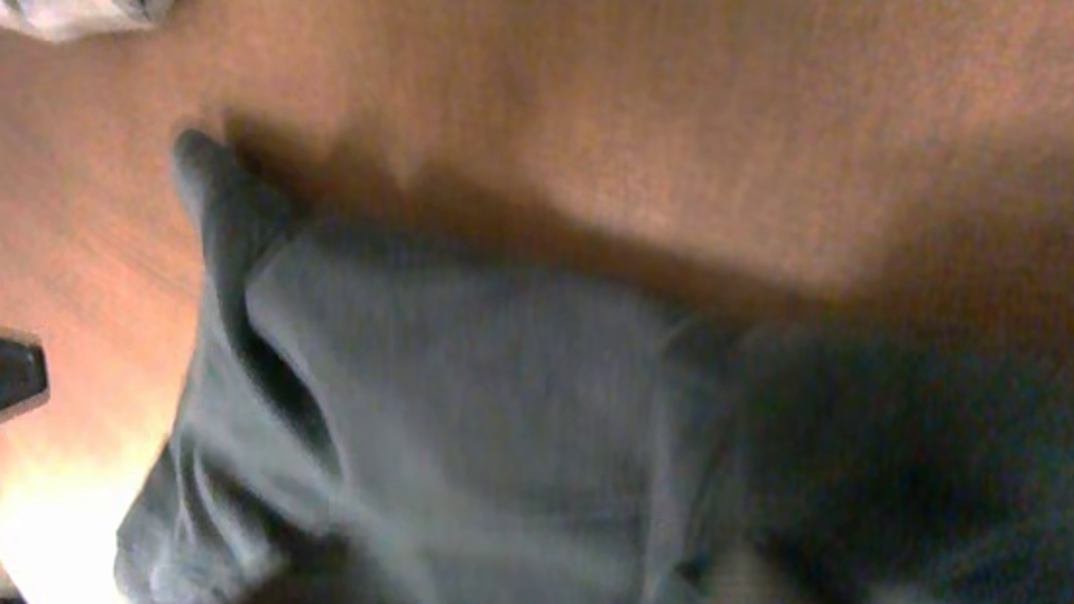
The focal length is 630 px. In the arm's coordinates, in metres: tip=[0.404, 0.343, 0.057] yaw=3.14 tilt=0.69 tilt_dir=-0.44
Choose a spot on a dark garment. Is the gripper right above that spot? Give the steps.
Dark garment: at (461, 411)
Going straight down, the gripper lands at: (684, 456)
Gap right in the image ≈ -0.060 m
Gap up in the image ≈ 0.001 m
Image right, in the arm's axes = (cos(yaw), sin(yaw)) = (cos(3.14), sin(3.14)) = (-1.000, 0.002)
Image up, in the arm's axes = (-sin(yaw), cos(yaw)) = (-0.002, -1.000)
Move = gap right · image right + gap up · image up = -0.060 · (-1.000, 0.002) + 0.001 · (-0.002, -1.000) = (0.060, -0.001) m
Target = tip + move = (0.404, 0.343) + (0.060, -0.001) = (0.464, 0.342) m
Length of the move = √(0.060² + (-0.001)²) = 0.060 m
Lined up (within 0.02 m)? 0.060 ≥ 0.02, so no
